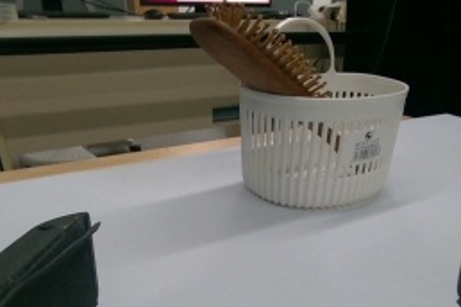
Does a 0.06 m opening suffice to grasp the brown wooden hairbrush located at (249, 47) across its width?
yep
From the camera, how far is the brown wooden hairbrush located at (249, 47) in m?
0.27
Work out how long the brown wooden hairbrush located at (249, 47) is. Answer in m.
0.09
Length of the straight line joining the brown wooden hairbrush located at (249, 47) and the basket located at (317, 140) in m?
0.09
